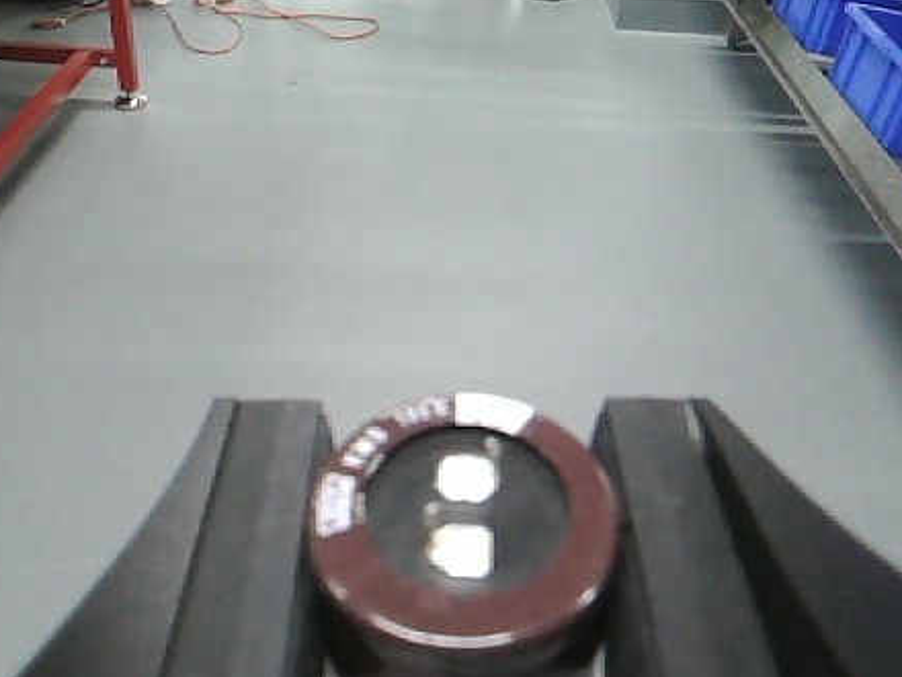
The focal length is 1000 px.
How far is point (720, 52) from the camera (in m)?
3.11
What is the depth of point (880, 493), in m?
1.53
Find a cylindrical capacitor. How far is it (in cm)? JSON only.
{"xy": [464, 515], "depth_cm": 9.1}
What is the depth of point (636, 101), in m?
2.75
